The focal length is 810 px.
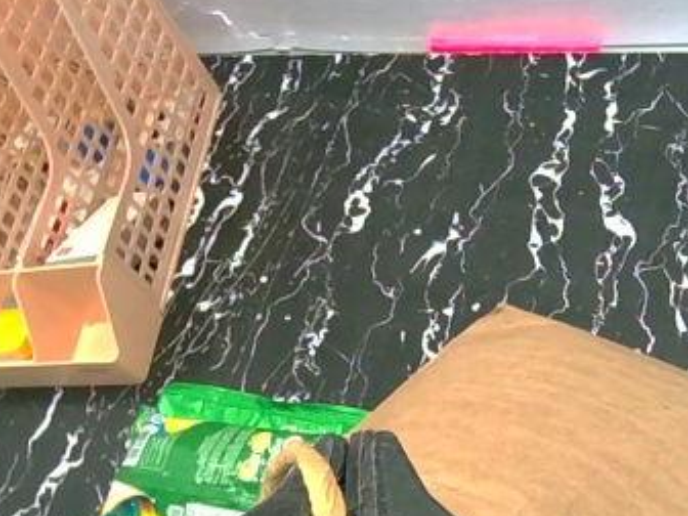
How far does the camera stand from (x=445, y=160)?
68.8 centimetres

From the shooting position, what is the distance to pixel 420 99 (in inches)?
29.04

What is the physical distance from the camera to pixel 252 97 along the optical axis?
2.692ft

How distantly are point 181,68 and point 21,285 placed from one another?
25.1 centimetres

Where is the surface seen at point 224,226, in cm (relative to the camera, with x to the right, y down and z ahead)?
(-10.6, -2.7, 73.7)

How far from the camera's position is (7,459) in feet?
2.227

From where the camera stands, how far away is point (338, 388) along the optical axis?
23.68 inches

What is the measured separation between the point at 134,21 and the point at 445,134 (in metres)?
0.278

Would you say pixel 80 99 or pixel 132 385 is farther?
pixel 80 99

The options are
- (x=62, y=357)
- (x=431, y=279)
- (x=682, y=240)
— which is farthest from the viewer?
(x=62, y=357)

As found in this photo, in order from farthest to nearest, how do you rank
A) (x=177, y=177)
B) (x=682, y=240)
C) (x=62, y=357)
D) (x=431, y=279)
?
(x=177, y=177) > (x=62, y=357) > (x=431, y=279) > (x=682, y=240)

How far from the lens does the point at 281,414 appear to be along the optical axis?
587 millimetres

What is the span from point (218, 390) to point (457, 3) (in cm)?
39.9

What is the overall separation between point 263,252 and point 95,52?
20.3cm

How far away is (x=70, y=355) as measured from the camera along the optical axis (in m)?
0.693

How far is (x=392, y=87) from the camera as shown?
0.760 meters

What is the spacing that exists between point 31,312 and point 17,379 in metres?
0.079

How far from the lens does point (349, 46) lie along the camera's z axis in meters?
0.808

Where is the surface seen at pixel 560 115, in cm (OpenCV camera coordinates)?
(17.9, -11.6, 67.1)

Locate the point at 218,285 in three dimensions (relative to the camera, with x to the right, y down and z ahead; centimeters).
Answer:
(-10.7, 2.5, 70.1)

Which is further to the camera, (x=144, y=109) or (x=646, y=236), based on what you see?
(x=144, y=109)

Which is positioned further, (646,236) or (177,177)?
(177,177)

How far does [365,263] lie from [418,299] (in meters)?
0.062
